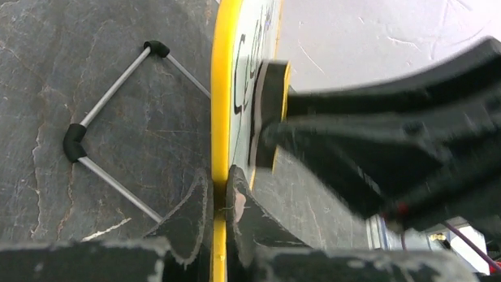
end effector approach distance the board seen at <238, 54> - 1 centimetre
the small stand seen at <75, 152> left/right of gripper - Left
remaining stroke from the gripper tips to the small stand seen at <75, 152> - 5 centimetres
